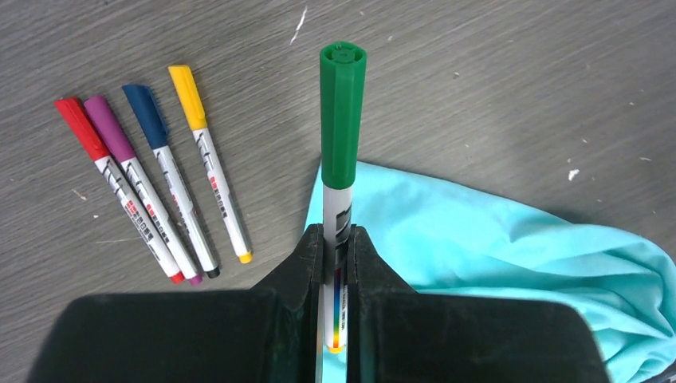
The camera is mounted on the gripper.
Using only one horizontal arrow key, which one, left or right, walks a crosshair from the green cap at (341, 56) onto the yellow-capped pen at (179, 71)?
Left

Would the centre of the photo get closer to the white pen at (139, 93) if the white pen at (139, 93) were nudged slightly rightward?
Yes

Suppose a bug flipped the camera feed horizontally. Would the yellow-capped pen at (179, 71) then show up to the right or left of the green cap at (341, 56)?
Right

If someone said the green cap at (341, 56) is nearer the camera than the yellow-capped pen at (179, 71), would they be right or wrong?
Right

